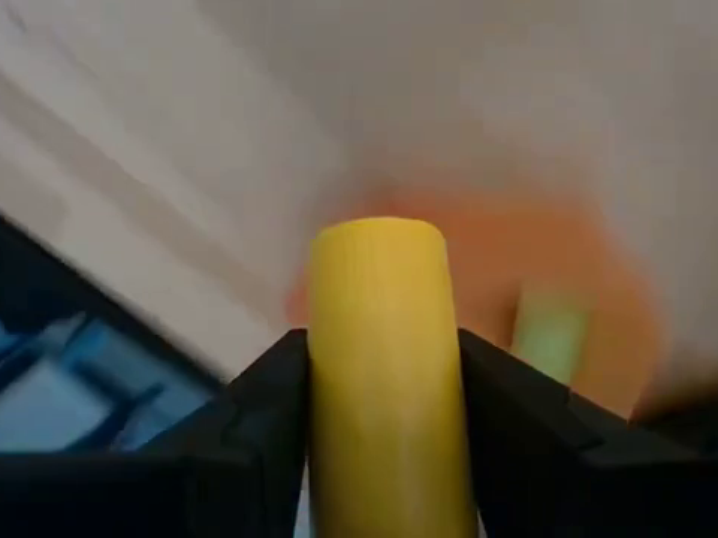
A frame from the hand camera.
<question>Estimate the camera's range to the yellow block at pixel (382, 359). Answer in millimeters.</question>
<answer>81</answer>
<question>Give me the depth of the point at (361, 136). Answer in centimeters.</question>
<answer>20.9</answer>
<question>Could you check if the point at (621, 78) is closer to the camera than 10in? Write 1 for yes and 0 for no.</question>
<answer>1</answer>
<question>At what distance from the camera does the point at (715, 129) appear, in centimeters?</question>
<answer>17.6</answer>
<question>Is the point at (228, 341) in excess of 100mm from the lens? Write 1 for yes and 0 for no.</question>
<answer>1</answer>
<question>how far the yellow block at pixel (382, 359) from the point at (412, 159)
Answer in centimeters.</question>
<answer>14.4</answer>
